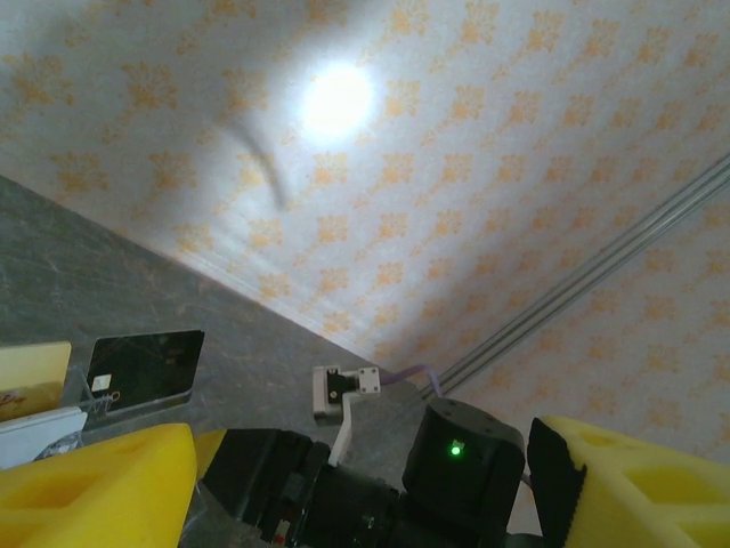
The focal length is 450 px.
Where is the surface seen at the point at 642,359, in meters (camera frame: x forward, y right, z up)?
(0.776, 0.495, -0.146)

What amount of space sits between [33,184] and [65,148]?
0.050 m

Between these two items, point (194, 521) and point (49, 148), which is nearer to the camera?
point (194, 521)

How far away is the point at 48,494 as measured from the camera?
70mm

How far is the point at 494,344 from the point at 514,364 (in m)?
0.057

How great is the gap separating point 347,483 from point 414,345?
0.589 meters

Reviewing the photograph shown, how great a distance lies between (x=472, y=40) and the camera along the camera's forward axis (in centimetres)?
53.4

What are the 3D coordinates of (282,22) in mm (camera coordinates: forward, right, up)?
(457, -79, 259)

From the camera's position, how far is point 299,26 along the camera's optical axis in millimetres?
464

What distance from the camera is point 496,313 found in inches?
35.44

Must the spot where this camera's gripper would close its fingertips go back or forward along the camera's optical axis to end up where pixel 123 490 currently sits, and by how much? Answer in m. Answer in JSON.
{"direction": "back", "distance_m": 0.028}

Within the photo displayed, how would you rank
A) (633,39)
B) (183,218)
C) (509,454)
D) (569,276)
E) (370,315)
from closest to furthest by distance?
1. (509,454)
2. (183,218)
3. (633,39)
4. (370,315)
5. (569,276)

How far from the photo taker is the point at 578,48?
585 mm

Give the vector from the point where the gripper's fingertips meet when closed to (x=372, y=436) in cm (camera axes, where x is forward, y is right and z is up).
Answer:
(56.8, 1.8, -20.4)

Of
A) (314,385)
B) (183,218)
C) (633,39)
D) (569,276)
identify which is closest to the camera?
(314,385)

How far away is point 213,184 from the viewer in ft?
1.770

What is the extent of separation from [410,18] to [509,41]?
5.48 inches

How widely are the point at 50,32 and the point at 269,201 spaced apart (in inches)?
10.68

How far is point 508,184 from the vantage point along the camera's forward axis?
0.695m

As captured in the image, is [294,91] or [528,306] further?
[528,306]

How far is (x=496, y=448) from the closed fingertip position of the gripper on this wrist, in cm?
21.3

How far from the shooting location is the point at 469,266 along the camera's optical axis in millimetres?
788

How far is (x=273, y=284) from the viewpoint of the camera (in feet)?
2.192

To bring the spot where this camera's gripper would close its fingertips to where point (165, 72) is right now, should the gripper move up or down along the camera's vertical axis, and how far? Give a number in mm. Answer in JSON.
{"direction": "up", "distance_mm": 239}

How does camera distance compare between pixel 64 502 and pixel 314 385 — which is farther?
pixel 314 385

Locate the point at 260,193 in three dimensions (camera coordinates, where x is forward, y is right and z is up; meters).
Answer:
(0.568, -0.125, 0.103)

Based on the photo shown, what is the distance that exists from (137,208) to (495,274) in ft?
1.961
